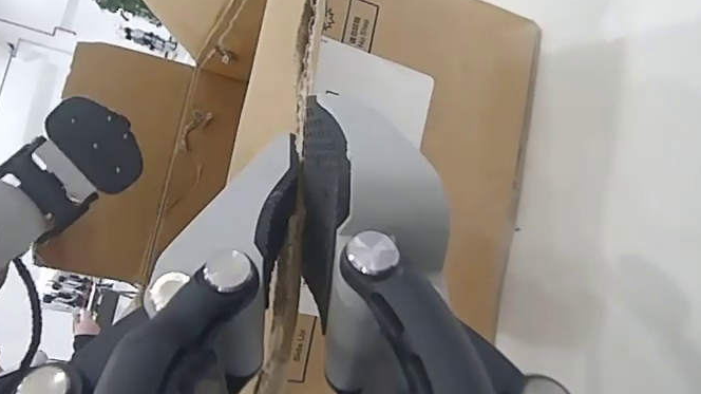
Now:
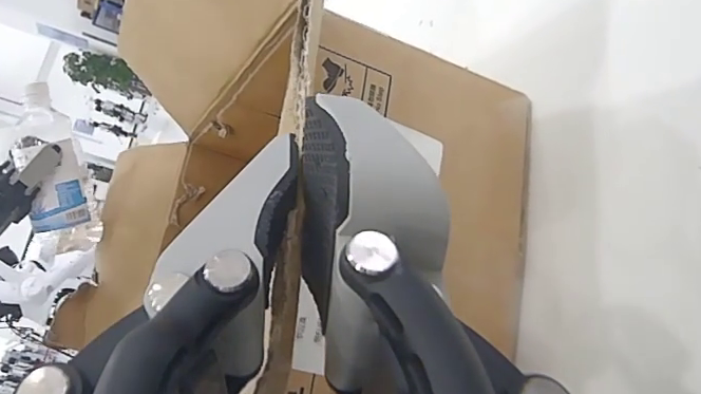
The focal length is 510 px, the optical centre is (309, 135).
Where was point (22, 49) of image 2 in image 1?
out of view
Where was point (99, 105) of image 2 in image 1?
[129, 33]
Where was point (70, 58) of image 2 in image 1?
out of view
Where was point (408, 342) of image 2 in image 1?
on the gripper
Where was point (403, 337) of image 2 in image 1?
on the gripper
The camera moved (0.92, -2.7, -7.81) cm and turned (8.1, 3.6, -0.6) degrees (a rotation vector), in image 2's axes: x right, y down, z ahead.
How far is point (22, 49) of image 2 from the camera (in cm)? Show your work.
Same point in image 1: out of view, so can't triangulate
Estimated depth ~ 756.5 cm
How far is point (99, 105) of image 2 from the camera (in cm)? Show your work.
Same point in image 1: (129, 33)
Lens distortion: small
With the camera's turn undone = (129, 33) rotated by (-8.1, -3.6, 0.6) degrees = (97, 103)
Disparity in x = 97 - 99 = -2 px, too small to triangulate
Estimated depth ~ 718.0 cm
